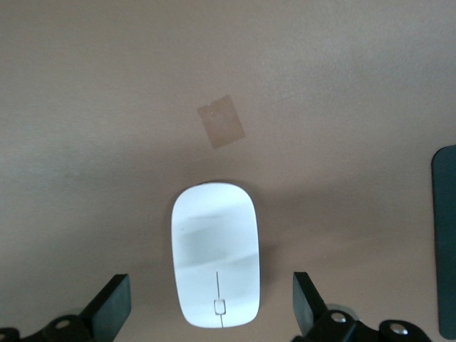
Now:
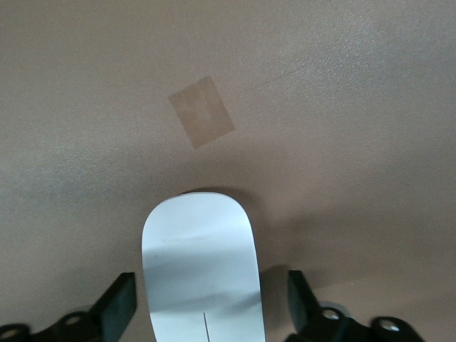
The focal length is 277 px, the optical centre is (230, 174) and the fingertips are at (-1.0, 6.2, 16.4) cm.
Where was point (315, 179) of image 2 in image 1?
[302, 177]
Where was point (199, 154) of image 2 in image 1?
[216, 153]
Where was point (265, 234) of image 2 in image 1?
[264, 215]
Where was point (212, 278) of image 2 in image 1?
[224, 245]
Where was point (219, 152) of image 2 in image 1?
[232, 153]
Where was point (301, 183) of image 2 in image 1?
[292, 179]
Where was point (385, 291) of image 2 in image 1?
[349, 259]
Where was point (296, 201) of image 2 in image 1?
[288, 192]
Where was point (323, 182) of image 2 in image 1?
[308, 179]
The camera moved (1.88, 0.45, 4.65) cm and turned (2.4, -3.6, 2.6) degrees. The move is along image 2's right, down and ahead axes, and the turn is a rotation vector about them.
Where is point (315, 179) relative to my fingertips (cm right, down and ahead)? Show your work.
Match in image 1: (302, 177)
Lens distortion: small
Corrected for the turn = (302, 177) rotated by (-2.4, 3.6, -2.6) degrees = (321, 185)
Parallax in x = 321 − 315 = 6 px, too small to triangulate
Depth ≈ 14.5 cm
Right of the camera = (x − centre x) × depth / focal length = (315 − 230) × 14.5 / 277 = 4.4 cm
Down from the camera = (y − centre y) × depth / focal length = (179 − 174) × 14.5 / 277 = 0.3 cm
From the fingertips = (right, down, depth) − fingertips = (4.4, 0.3, 14.5) − (-1.0, 6.2, 16.4) = (5.4, -5.9, -1.9) cm
Between the fingers? no
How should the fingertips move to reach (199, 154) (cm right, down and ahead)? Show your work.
Match in image 1: (216, 153)
Lens distortion: small
Corrected for the turn = (216, 153) rotated by (-2.4, 3.6, -2.6) degrees = (233, 165)
Parallax in x = 233 − 199 = 34 px
Pixels from centre = 233 − 230 = 3 px
Depth = (focal length × move right − pixels from centre × move ahead) / parallax = (277 × 1.88 − 3 × 4.65) / 34 = (520.76 − 13.95) / 34 = 506.81 / 34 = 14.9 cm
Right of the camera = (x − centre x) × depth / focal length = (199 − 230) × 14.9 / 277 = -1.7 cm
Down from the camera = (y − centre y) × depth / focal length = (154 − 174) × 14.9 / 277 = -1.1 cm
From the fingertips = (right, down, depth) − fingertips = (-1.7, -1.1, 14.9) − (-1.0, 6.2, 16.4) = (-0.7, -7.3, -1.5) cm
Between the fingers? no
